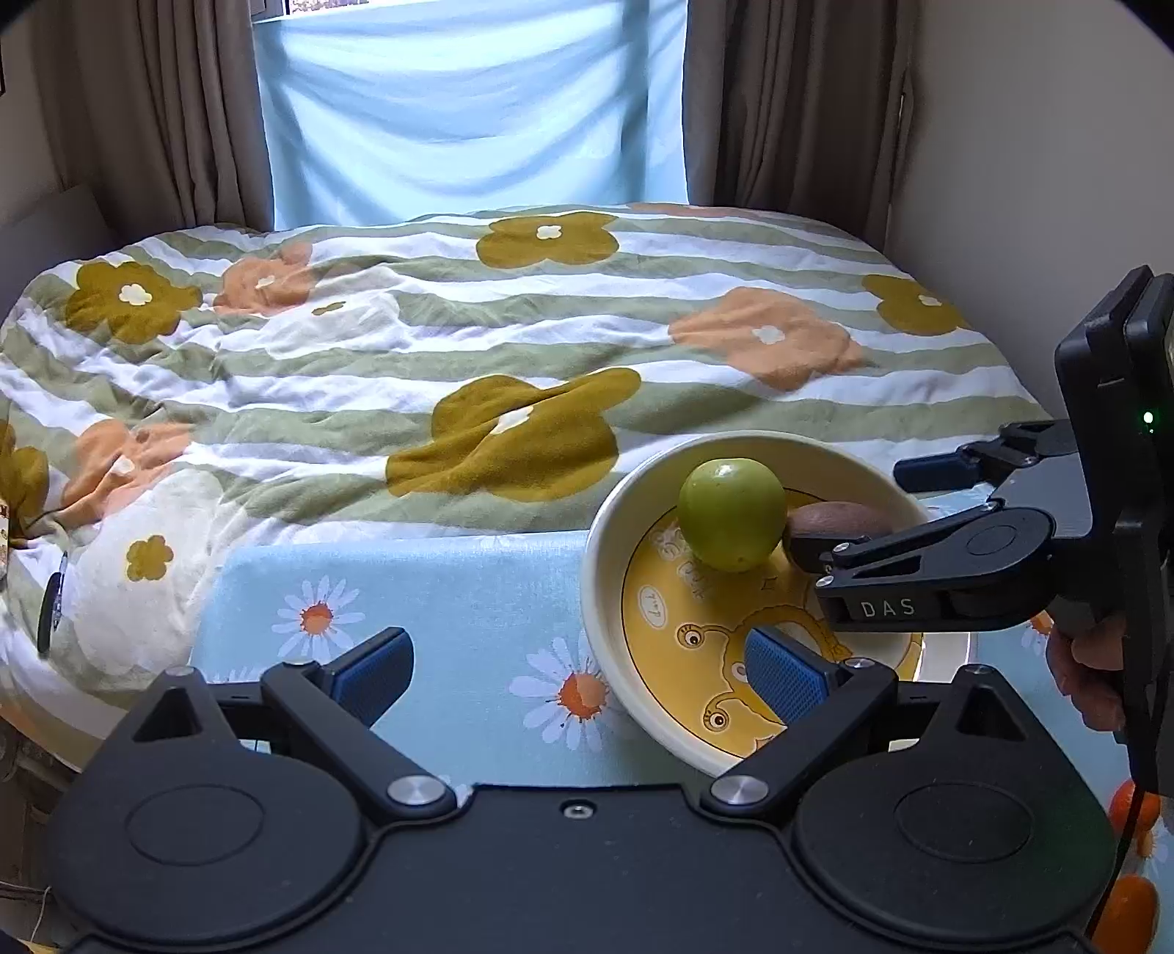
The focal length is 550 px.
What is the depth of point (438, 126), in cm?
113.9
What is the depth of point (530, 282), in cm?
86.0
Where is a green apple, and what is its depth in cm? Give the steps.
Pixel: (731, 505)
Edges: (729, 459), (734, 572)
Apparent size = √((734 - 729)² + (572 - 459)²) = 113 px
True size ≈ 5.5 cm
Distance = focal length × true size / apparent size = 550 × 5.5 / 113 = 26.8 cm
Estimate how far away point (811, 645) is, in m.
0.248
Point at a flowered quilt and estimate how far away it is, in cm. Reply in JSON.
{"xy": [205, 392], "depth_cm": 73.3}
